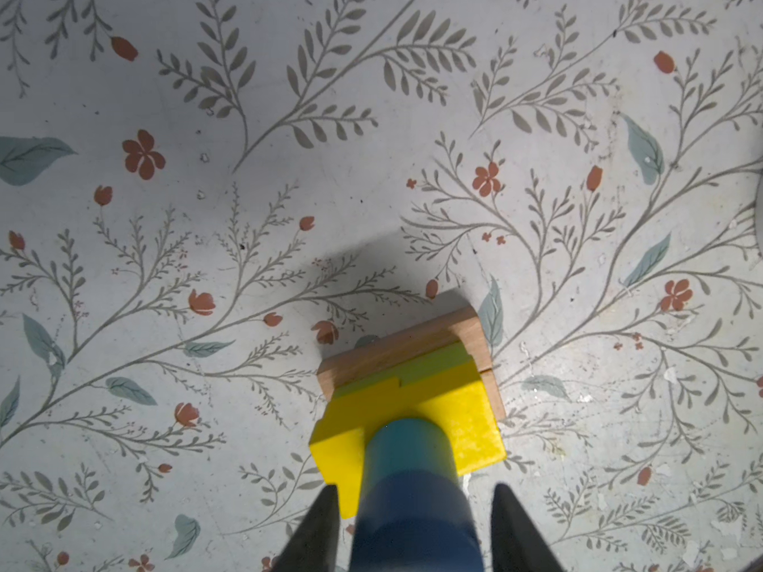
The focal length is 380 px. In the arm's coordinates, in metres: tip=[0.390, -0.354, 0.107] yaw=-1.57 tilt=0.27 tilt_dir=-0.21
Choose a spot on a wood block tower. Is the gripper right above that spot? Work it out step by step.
Wood block tower: pixel (463, 420)
Going straight down, the gripper lands at: (410, 511)
Error right in the image ≈ 0.019 m
Error up in the image ≈ 0.004 m
Image right, in the arm's axes = (cos(yaw), sin(yaw)) = (cos(-1.57), sin(-1.57)) = (0.001, -1.000)
Image up, in the arm's axes = (-sin(yaw), cos(yaw)) = (1.000, 0.001)
Move = error right · image right + error up · image up = 0.019 · (0.001, -1.000) + 0.004 · (1.000, 0.001) = (0.004, -0.019) m
New position = tip + move = (0.390, -0.354) + (0.004, -0.019) = (0.394, -0.373) m
Length of the move = √(0.004² + (-0.019)²) = 0.019 m
Lined up (within 0.02 m)? 0.019 < 0.02, so yes
